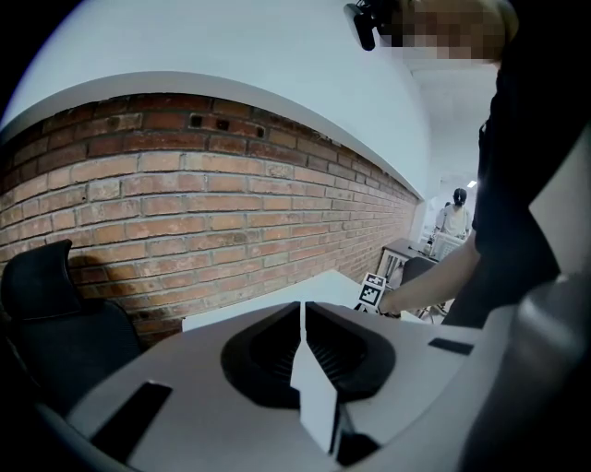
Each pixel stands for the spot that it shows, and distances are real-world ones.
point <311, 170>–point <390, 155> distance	534 mm
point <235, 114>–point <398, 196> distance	1639 mm
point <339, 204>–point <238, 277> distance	602 mm
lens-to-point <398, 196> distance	1316 mm
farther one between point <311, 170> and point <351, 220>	point <351, 220>
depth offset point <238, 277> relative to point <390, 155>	-173 mm
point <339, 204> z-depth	724 mm
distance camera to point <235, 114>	320 mm
